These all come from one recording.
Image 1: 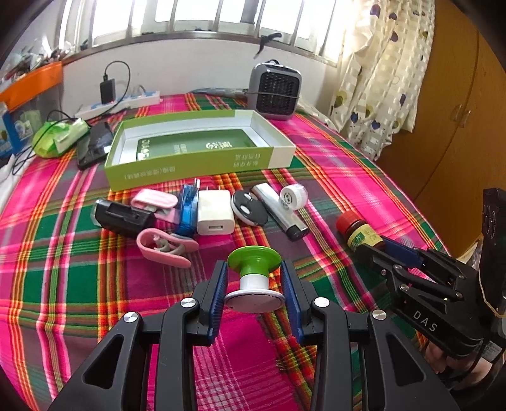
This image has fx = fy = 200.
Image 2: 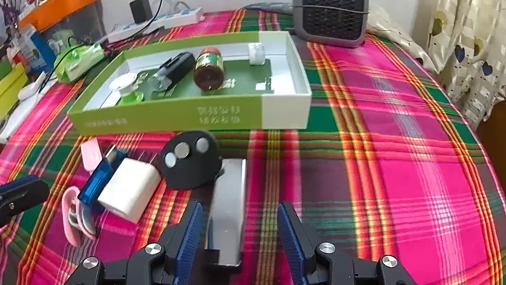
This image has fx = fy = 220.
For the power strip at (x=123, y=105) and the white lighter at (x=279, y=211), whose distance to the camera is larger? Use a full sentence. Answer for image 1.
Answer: Comparing the white lighter at (x=279, y=211) and the power strip at (x=123, y=105), the more distant object is the power strip.
